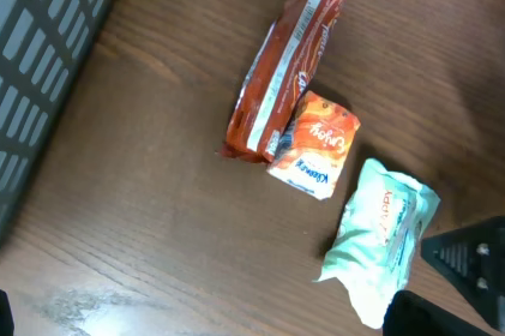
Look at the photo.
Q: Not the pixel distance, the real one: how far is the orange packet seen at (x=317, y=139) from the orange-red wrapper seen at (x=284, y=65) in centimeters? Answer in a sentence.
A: The actual distance between the orange packet seen at (x=317, y=139) and the orange-red wrapper seen at (x=284, y=65) is close to 6.5 cm.
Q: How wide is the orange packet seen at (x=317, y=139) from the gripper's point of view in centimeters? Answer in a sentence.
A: The span of the orange packet seen at (x=317, y=139) from edge to edge is 5.0 cm.
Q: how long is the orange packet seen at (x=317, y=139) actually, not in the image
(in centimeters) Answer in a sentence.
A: End to end, the orange packet seen at (x=317, y=139) spans about 7.3 cm.
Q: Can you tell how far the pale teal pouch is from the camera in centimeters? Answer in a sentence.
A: The photo places the pale teal pouch at a depth of 31.6 cm.
